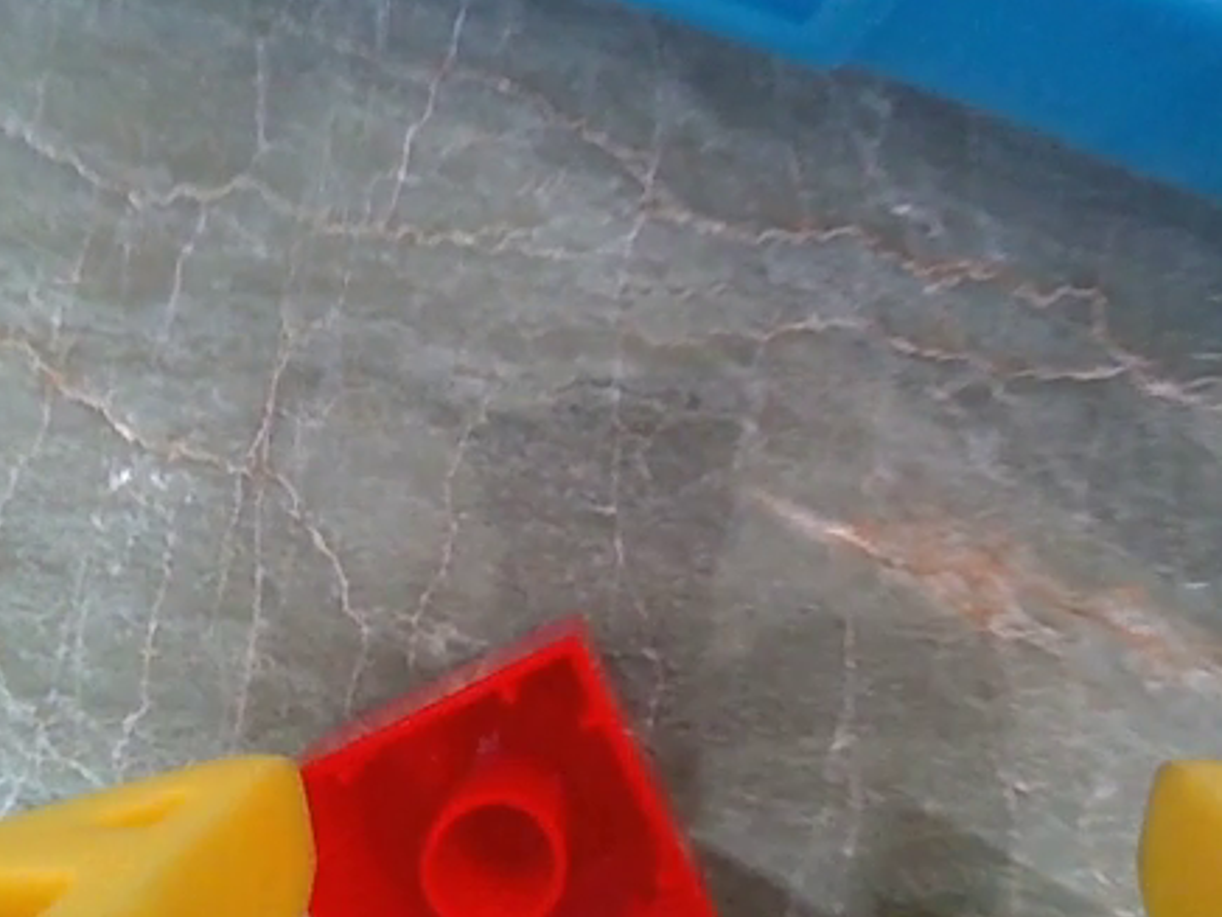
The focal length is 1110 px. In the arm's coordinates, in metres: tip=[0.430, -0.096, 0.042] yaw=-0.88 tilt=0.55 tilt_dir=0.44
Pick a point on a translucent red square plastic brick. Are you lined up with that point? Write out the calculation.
Translucent red square plastic brick: pixel (508, 890)
Spot straight below the gripper: (685, 734)
Gap right in the image ≈ -0.018 m
Gap up in the image ≈ -0.010 m
Image right, in the arm's axes = (cos(yaw), sin(yaw)) = (cos(-0.88), sin(-0.88)) = (0.637, -0.771)
Image up, in the arm's axes = (-sin(yaw), cos(yaw)) = (0.771, 0.637)
Move = gap right × image right + gap up × image up = -0.018 × (0.637, -0.771) + (-0.010) × (0.771, 0.637) = (-0.019, 0.008) m
New position = tip + move = (0.430, -0.096) + (-0.019, 0.008) = (0.411, -0.088) m
Distance to move = √((-0.019)² + 0.008²) = 0.021 m
Lined up (within 0.02 m)? 0.021 ≥ 0.02, so no
